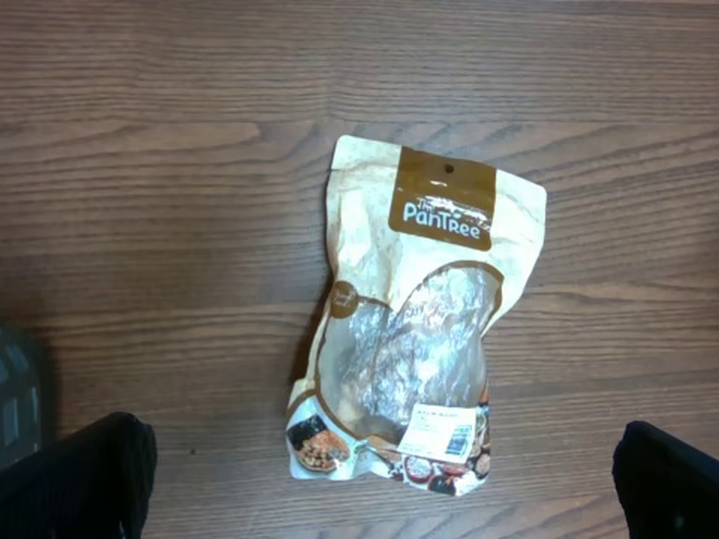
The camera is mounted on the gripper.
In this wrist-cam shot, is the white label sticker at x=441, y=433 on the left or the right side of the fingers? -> Right, judging by the image.
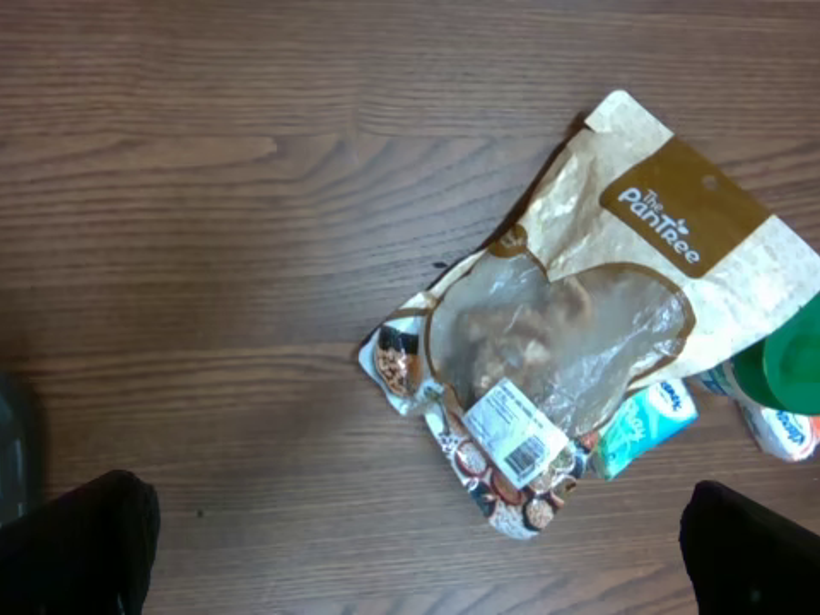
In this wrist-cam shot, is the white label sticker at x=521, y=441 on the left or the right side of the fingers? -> Right, judging by the image.
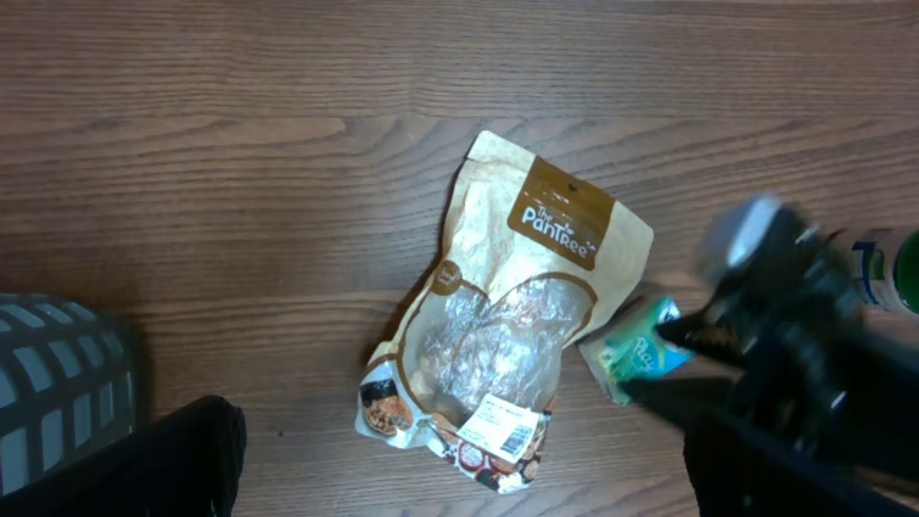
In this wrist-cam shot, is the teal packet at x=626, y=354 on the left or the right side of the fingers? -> Right, judging by the image.
